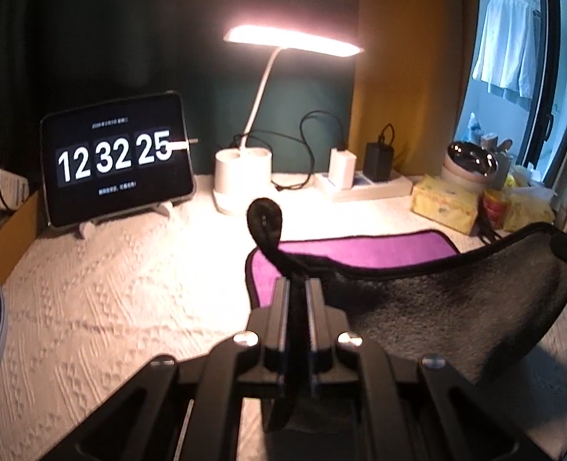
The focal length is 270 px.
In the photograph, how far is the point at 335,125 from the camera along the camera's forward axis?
46.5 centimetres

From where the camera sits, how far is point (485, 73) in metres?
1.264

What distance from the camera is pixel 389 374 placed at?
0.201 ft

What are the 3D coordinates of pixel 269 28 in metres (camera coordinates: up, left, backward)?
(0.189, 0.016, -0.203)

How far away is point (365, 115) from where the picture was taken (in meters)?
0.474

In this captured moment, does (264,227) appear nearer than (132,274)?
Yes

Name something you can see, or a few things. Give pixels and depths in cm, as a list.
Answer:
- bench (111,296): 24.6 cm

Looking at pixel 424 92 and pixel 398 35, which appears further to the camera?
pixel 424 92

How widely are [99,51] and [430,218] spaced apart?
2.095ft

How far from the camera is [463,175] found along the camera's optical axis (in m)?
0.422

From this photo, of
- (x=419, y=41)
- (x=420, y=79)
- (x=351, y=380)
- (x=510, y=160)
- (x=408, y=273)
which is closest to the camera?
(x=351, y=380)

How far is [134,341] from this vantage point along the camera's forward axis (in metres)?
0.210

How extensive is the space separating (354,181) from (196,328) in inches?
14.28

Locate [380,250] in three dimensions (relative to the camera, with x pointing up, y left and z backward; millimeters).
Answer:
(-27, -130, -345)

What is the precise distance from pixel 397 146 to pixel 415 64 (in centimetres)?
17.8

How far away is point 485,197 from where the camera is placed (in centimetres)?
40.2

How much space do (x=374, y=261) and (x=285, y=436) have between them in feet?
0.766

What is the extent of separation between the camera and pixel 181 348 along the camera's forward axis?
0.215 metres
